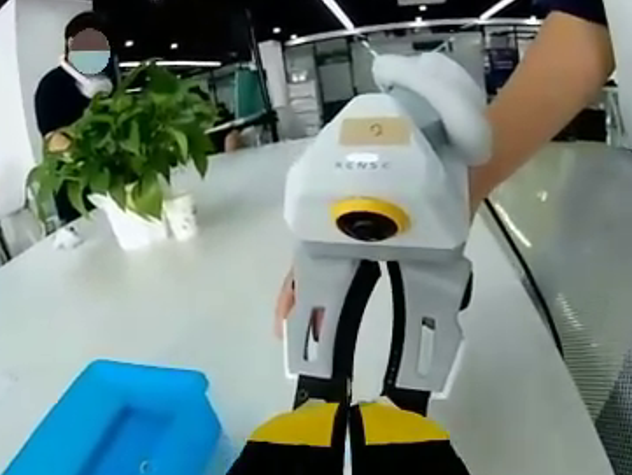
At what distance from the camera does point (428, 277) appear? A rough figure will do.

17 cm

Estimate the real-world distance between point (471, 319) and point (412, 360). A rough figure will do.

19 cm

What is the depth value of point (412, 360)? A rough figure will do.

16 cm

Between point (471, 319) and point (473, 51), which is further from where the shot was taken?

point (473, 51)

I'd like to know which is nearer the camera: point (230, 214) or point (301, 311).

point (301, 311)

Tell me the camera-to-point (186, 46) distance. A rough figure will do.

414 cm

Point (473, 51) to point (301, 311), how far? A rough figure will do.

567 cm

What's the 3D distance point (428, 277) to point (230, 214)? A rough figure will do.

64 cm

